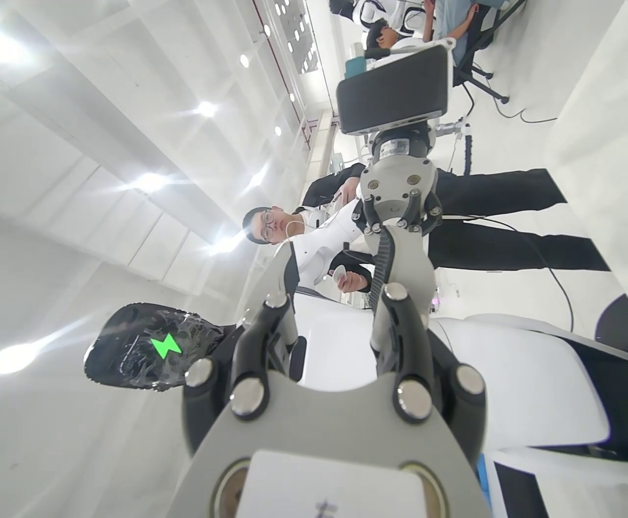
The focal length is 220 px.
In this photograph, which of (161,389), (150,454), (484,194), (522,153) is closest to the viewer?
(161,389)

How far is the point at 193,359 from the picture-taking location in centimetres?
45.5

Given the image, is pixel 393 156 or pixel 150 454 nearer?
pixel 393 156

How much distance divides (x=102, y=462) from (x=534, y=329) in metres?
4.673

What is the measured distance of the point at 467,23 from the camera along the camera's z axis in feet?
5.320

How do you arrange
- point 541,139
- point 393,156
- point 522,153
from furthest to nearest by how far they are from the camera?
1. point 522,153
2. point 541,139
3. point 393,156

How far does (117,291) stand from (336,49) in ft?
22.178

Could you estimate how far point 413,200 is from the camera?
0.192 meters

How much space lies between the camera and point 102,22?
2.885 metres

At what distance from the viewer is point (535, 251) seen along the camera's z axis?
0.806 metres

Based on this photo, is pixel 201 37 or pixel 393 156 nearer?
pixel 393 156

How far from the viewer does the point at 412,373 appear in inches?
2.51

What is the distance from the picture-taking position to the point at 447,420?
0.061 m

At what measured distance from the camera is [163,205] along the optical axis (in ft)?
11.676

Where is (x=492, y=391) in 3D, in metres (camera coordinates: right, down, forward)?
(0.252, 0.235, 0.346)

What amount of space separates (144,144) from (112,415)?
12.220ft

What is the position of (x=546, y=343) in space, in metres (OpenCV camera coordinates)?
(0.366, 0.173, 0.376)

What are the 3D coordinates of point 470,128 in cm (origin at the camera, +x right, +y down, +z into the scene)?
(13.6, -11.3, 21.7)

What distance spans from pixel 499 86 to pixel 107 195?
4.835 metres

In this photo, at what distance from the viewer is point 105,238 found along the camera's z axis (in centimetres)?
305.5

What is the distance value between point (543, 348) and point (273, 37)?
24.322 feet

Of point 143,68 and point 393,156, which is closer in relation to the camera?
point 393,156

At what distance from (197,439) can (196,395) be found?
0.034 ft
